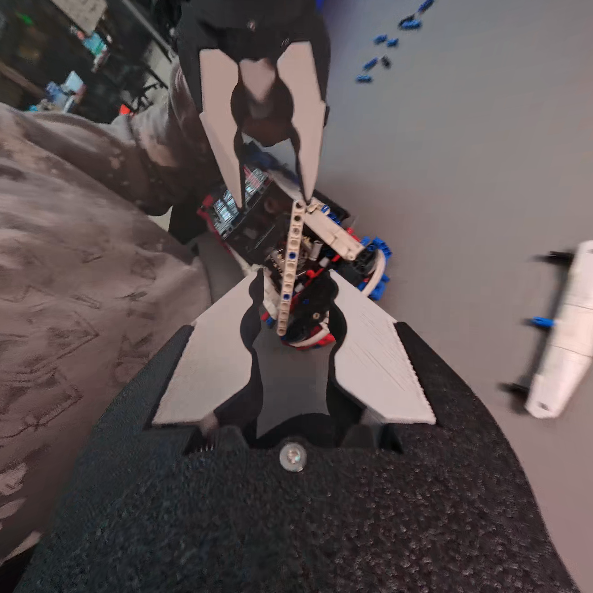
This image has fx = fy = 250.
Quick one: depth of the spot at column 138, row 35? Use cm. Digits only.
352.3
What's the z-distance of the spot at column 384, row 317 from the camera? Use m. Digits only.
0.098
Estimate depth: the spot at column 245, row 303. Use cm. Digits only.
10.5
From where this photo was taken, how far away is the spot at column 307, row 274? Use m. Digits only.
0.218
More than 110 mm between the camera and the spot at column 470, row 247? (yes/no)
Yes
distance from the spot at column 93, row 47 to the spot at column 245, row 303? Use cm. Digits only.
583.4
